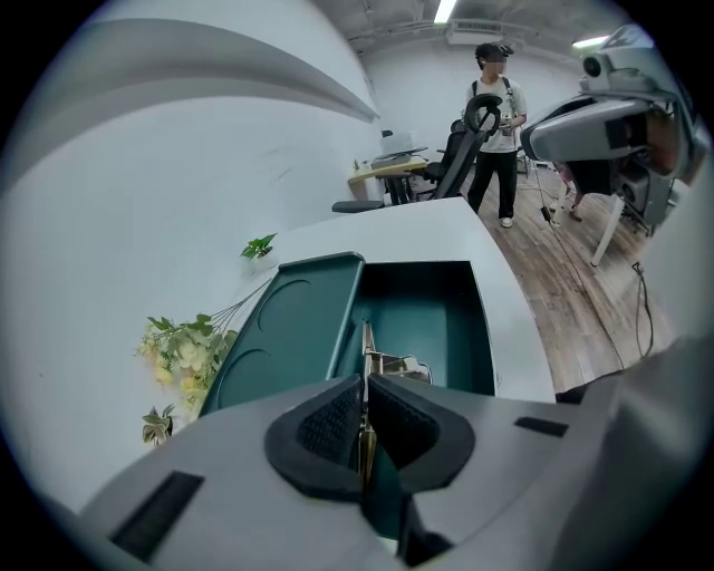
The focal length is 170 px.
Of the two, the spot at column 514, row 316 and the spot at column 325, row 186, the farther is the spot at column 325, row 186.
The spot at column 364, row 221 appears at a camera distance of 18 inches.
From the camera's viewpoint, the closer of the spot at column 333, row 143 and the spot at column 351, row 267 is the spot at column 351, row 267.
